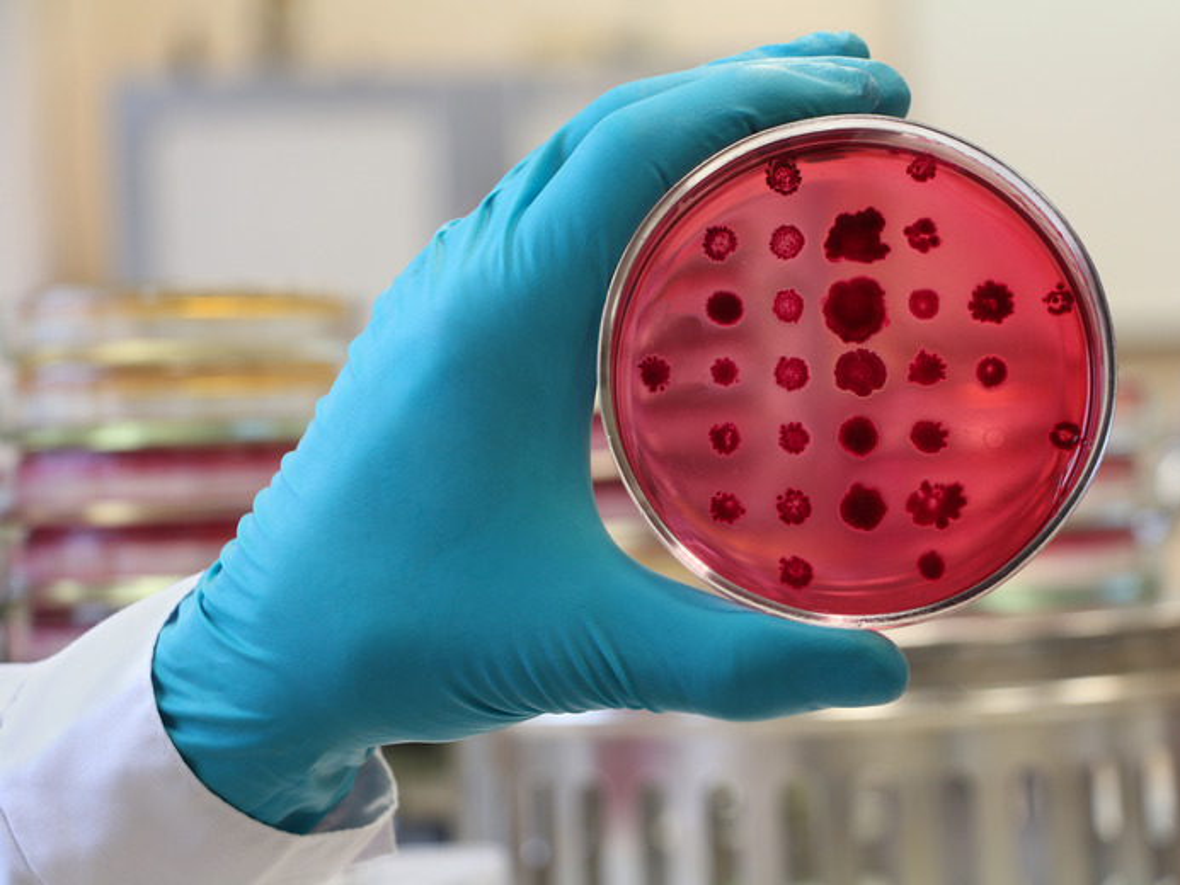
Say the depth of the blue latex glove. In centimeters, please. Digits only.
Answer:
39.4
Distance from camera to pixel <29, 552> minus distance to the petri dish rim at <966, 165>: what is it (centimeters)? Digits only.
Answer:
15.7
Tell me how far into the scene the petri dish at <855, 371> sits, measured from the camera. In centimeters, please. Digits only.
Answer:
37.6
distance from camera to pixel <928, 424> (centimeters)? Digits only.
Answer:
37.8
the depth at pixel <574, 269> (centimeters)? Digits only.
Answer:
39.1
Distance of pixel <721, 657> from the lens (centimeters)? Digits only.
Answer:
37.1
